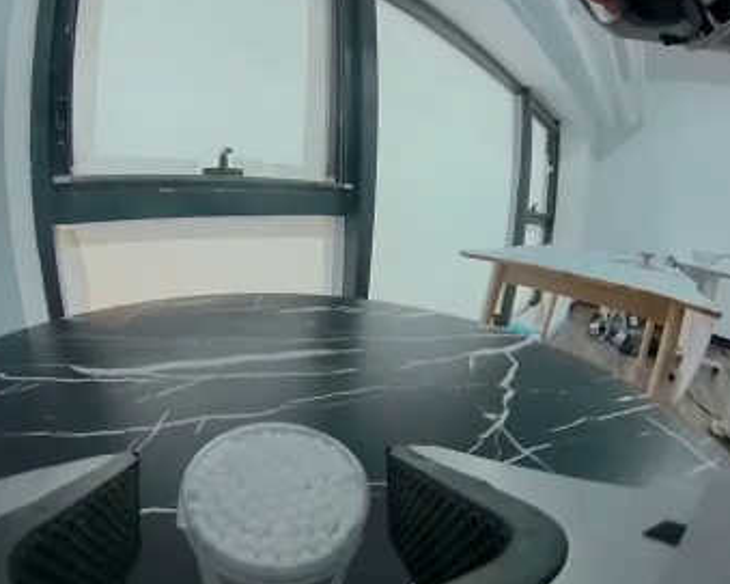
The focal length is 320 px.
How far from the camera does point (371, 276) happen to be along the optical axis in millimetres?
1231

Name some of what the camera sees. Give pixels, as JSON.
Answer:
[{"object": "dark-framed window", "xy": [197, 72]}]

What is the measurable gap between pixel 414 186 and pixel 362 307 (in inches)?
38.05

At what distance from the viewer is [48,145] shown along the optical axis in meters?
0.393

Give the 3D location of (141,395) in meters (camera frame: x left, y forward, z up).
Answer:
(0.174, 0.211, -0.085)

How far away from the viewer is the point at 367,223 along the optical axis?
1.064 m

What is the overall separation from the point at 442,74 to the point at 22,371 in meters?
1.753

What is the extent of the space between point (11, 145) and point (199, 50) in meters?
0.590

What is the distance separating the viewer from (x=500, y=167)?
1976mm

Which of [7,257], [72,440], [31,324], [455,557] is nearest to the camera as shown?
[455,557]

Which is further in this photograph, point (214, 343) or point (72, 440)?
point (214, 343)

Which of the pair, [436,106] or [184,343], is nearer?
[184,343]

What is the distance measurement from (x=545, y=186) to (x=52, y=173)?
3.230 m

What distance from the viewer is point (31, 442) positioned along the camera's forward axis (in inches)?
5.07

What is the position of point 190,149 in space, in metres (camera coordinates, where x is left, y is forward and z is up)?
(0.419, 0.701, 0.369)

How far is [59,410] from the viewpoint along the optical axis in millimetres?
166

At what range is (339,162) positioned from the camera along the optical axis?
100.2 centimetres

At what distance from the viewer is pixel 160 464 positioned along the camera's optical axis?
0.153m
